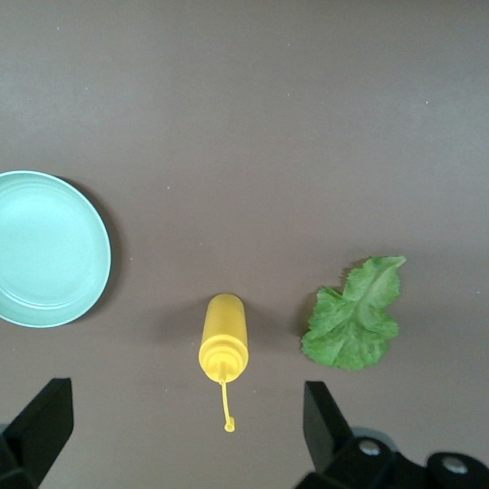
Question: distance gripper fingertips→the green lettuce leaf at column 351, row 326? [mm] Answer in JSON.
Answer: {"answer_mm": 382}

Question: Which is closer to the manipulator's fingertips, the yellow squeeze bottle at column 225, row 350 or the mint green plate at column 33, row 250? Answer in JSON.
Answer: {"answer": "yellow squeeze bottle"}

